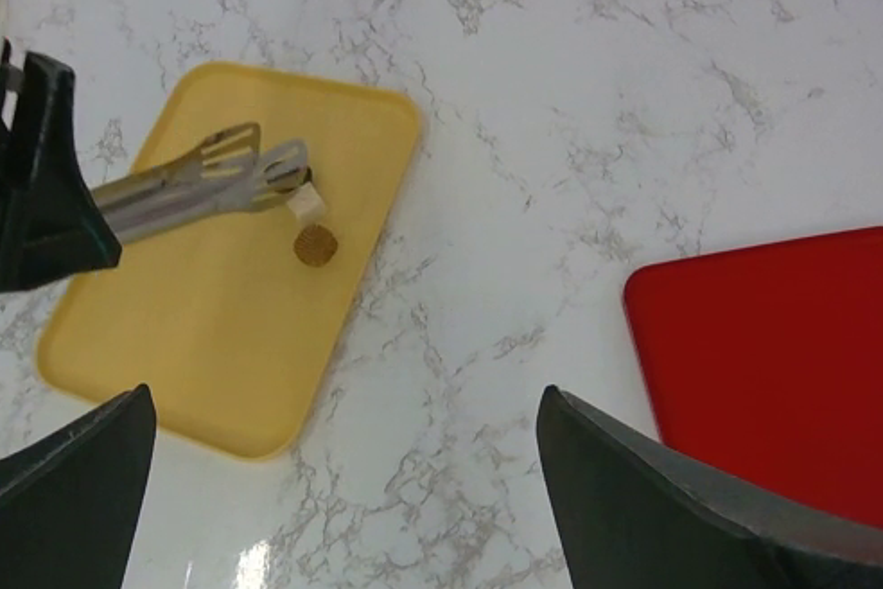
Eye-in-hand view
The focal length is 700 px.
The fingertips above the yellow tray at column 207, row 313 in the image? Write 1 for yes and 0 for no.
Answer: 0
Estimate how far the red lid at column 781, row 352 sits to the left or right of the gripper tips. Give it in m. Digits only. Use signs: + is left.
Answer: -0.268
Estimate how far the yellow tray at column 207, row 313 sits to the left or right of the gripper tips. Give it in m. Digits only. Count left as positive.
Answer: +0.102
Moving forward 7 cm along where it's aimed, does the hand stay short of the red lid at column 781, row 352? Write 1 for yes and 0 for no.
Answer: 1
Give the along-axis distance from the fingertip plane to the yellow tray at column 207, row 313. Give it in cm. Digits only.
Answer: 25.5
